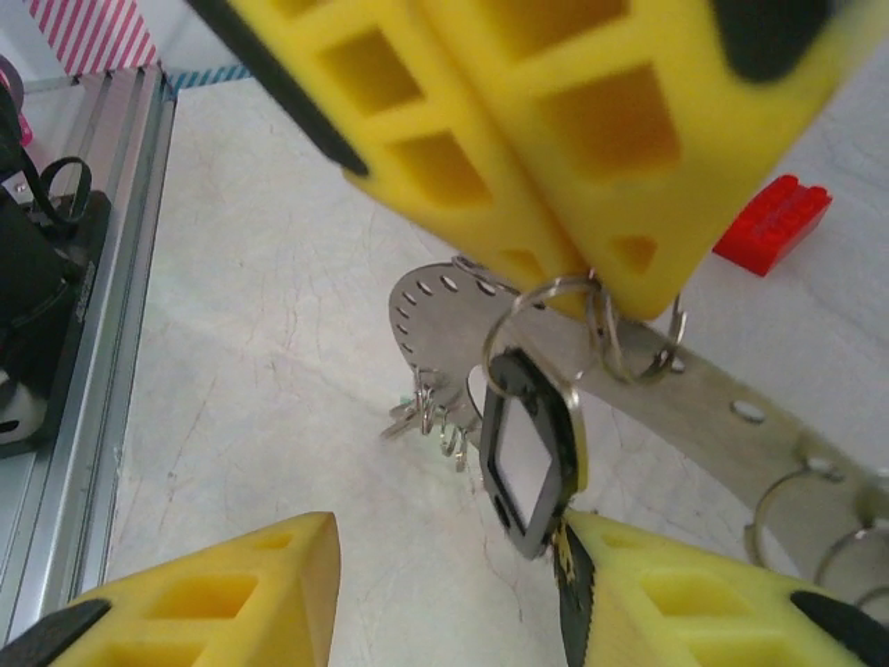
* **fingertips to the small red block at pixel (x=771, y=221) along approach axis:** 22.2 centimetres
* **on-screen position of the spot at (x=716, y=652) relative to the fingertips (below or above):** below
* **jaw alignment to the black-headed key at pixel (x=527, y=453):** 1.3 centimetres right, then 1.6 centimetres up
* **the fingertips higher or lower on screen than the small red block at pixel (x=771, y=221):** lower
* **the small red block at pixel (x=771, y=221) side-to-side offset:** 17.7 centimetres right
